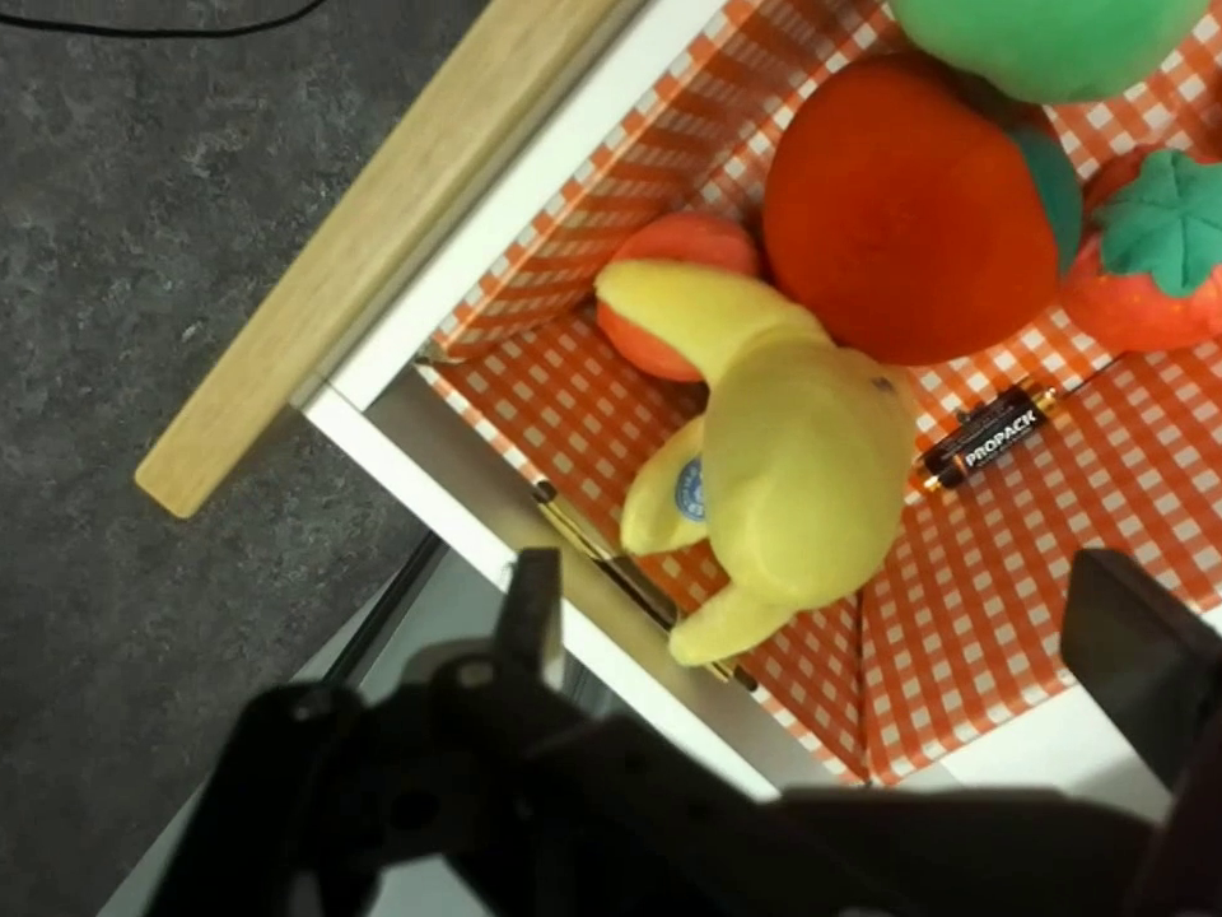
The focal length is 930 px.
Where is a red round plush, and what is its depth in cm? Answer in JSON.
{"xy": [913, 210], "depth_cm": 22.4}
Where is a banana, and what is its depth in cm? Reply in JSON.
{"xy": [803, 471], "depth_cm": 20.2}
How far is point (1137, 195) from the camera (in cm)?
25.2
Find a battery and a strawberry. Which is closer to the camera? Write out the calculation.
Battery: at (988, 433), depth ~ 31.1 cm
Strawberry: at (1165, 254), depth ~ 24.6 cm
Depths: 24.6 < 31.1
Closer: strawberry
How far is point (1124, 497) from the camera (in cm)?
26.6
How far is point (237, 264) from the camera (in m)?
1.160
